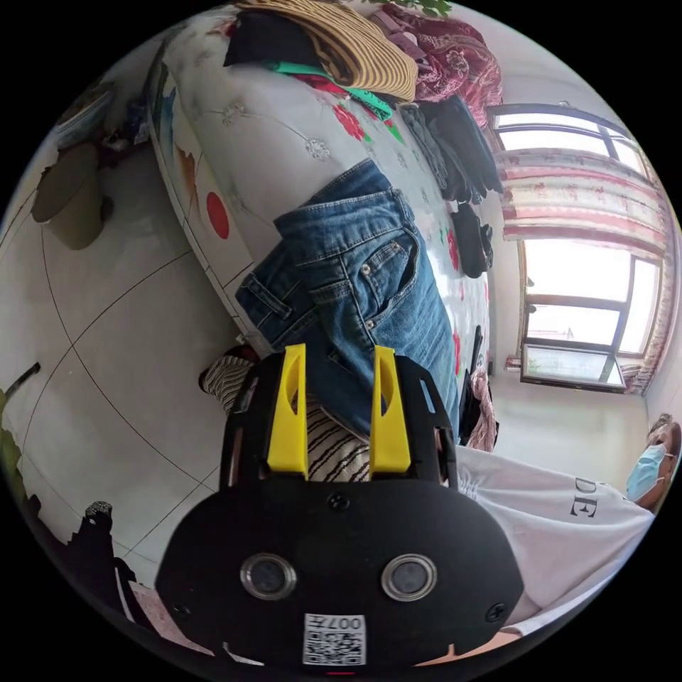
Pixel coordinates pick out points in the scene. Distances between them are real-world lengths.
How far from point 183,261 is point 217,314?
32.0 cm

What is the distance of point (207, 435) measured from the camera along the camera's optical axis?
2.816 feet

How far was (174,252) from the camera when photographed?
0.687 metres

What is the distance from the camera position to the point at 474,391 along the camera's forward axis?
1.018 metres

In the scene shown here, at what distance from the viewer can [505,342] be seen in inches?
83.22

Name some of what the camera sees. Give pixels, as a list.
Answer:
- white shirt [569, 512]
- striped brown garment [354, 42]
- blue jeans [354, 271]
- flowered bed [270, 142]
- tiled floor [106, 320]

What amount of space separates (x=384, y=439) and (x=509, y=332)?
9.366 feet

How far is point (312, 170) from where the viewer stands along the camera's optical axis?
17.7 centimetres

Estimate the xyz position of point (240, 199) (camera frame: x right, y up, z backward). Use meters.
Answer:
(-0.132, 0.188, -0.197)

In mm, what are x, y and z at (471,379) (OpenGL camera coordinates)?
(734, -186, -995)

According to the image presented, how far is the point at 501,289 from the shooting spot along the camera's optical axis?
177.3 cm

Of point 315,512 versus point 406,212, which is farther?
point 406,212

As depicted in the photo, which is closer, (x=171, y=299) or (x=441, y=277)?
(x=441, y=277)

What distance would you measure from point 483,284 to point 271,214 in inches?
71.61

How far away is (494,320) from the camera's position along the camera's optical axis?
6.715ft

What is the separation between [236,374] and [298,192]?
64.0cm

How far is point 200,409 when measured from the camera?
0.836m

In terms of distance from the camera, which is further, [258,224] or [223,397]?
[223,397]
